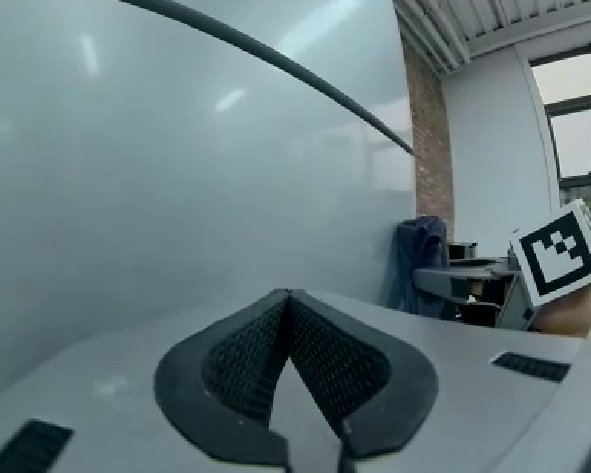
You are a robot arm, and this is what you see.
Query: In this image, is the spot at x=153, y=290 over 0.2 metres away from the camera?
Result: Nope
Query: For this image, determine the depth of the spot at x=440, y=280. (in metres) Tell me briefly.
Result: Roughly 0.235 metres from the viewpoint.
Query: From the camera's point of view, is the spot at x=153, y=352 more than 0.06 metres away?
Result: Yep
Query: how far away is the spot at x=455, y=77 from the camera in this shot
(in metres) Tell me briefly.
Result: About 2.174 metres.
